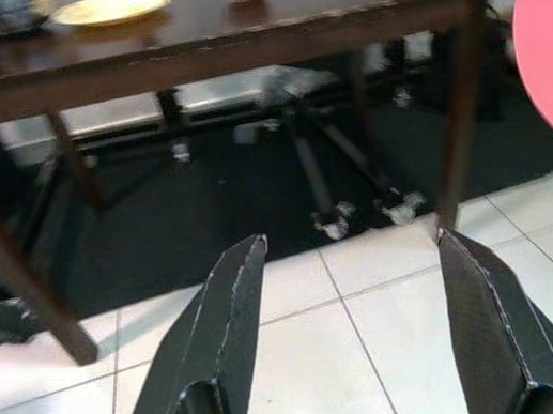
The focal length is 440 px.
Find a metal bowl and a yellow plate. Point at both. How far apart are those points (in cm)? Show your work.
Metal bowl: pixel (18, 5), depth ≈ 74.0 cm
Yellow plate: pixel (109, 9), depth ≈ 81.3 cm
Gap across the image ≈ 12.3 cm
Depth gap = 81.3 − 74.0 = 7.3 cm
Straight-line distance = √(gap across the image² + depth gap²) = √(12.3² + 7.3²) = 14.3 cm
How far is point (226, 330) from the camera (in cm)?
7.7
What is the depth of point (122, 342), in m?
1.000
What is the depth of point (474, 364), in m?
0.087
